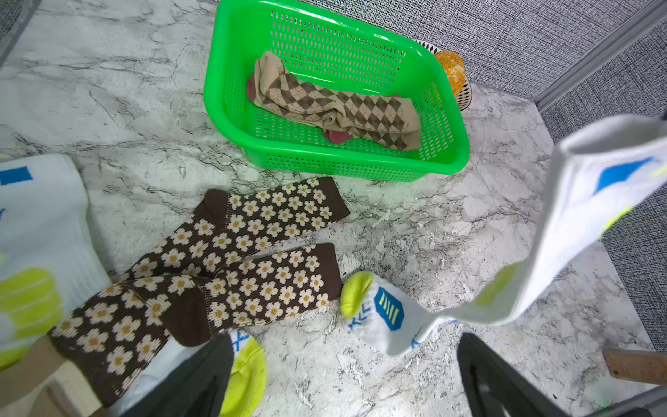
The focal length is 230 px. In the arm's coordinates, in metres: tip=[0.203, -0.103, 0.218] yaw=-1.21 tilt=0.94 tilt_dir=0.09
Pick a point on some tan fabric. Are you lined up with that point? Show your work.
Tan fabric: pixel (380, 119)
Spot straight below the gripper: (281, 332)
Offset right in the picture: about 0.139 m
Offset up in the picture: about 0.321 m
Picture right, in the arm's axes = (cos(yaw), sin(yaw)) = (cos(-1.21), sin(-1.21)) = (0.353, -0.936)
Picture up, in the arm's axes = (-sin(yaw), cos(yaw)) = (0.936, 0.353)
Move = offset right * picture right + offset up * picture up = 0.139 * (0.353, -0.936) + 0.321 * (0.936, 0.353) = (0.350, -0.017) m
New position = tip + move = (0.203, -0.103) + (0.350, -0.017) = (0.553, -0.120) m
Distance to move = sqrt(0.350^2 + (-0.017)^2) = 0.350 m
Lined up (within 0.02 m)? 0.350 >= 0.02, so no
